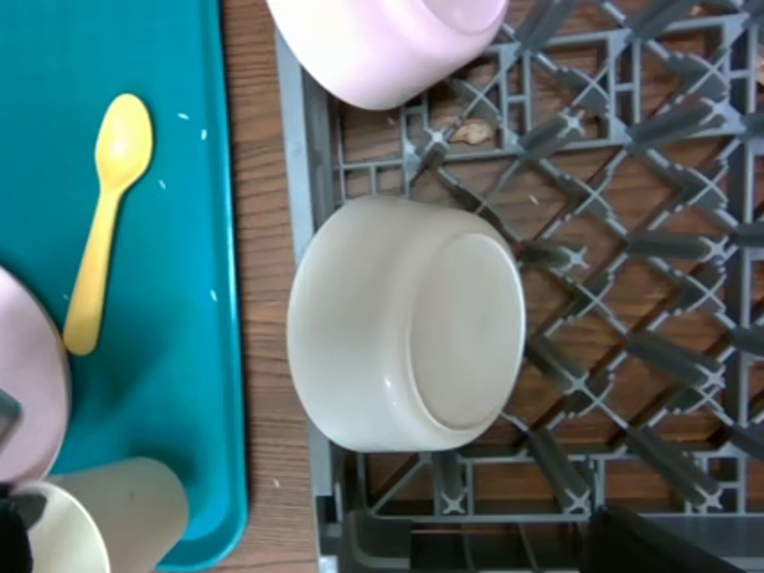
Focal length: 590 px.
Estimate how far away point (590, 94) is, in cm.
29.1
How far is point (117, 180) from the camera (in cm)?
34.0
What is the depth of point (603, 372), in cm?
32.1
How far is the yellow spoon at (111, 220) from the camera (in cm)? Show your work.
Actual size ≈ 15.7 cm
Edge pixels: (88, 352), (134, 93)
Size in the image = √((134 − 88)² + (352 − 93)²) = 263 px
Depth = focal length × actual size ÷ size in the image = 590 × 15.7 ÷ 263 = 35.2 cm
